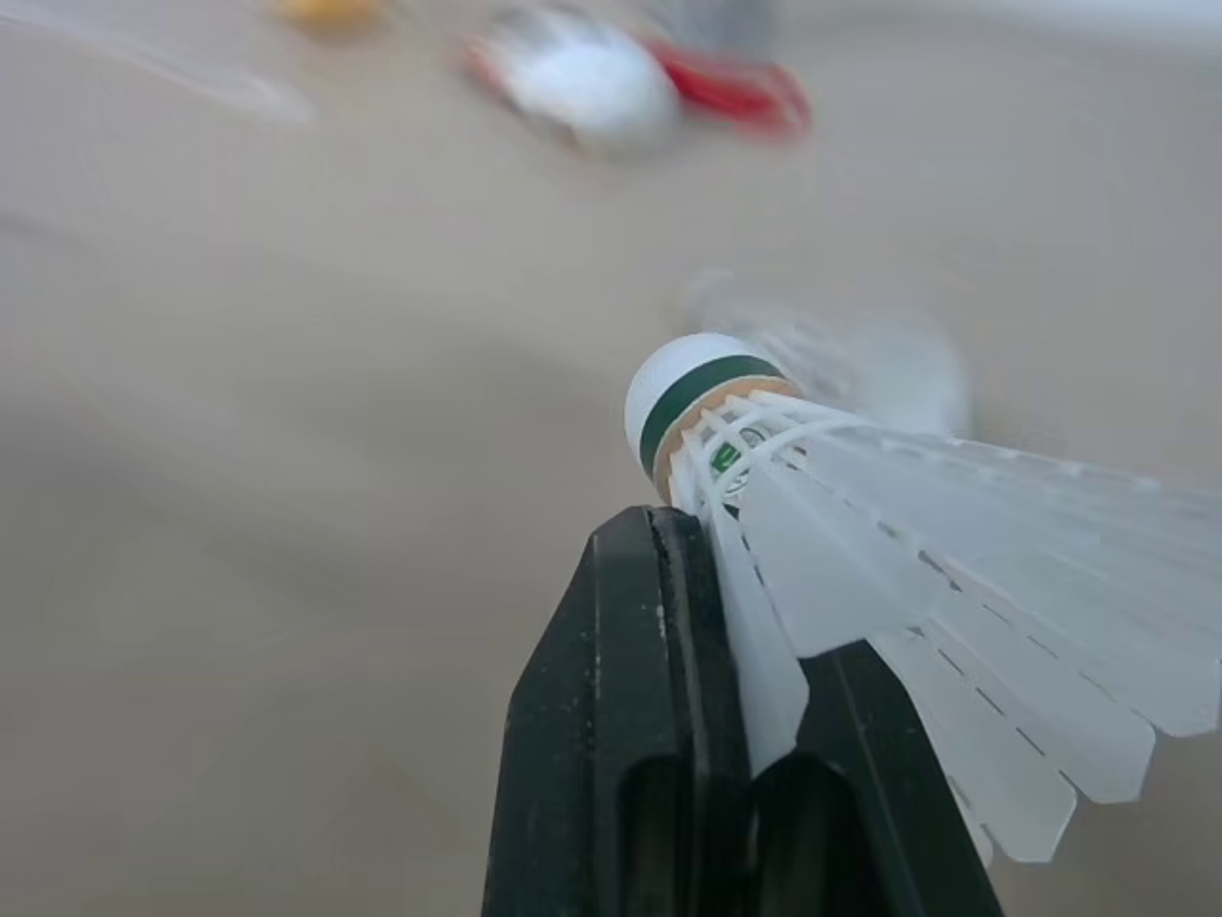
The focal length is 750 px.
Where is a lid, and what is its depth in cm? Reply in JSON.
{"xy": [694, 363], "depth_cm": 11.0}
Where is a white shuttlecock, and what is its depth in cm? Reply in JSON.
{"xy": [583, 81], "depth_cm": 31.9}
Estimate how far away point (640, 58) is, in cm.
32.6
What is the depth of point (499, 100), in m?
0.351
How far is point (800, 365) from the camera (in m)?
0.213
